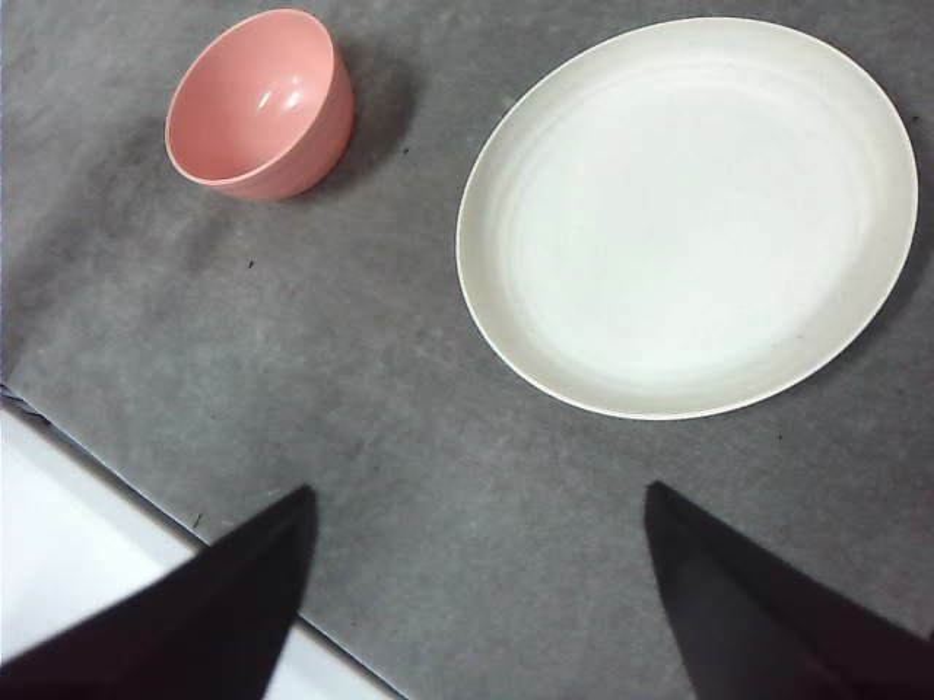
Input: What is the distance that the fingertips are from the plate at [686, 216]?
Output: It's 24.1 cm.
Input: What is the distance that the fingertips are from the bowl at [264, 102]?
Output: It's 42.4 cm.
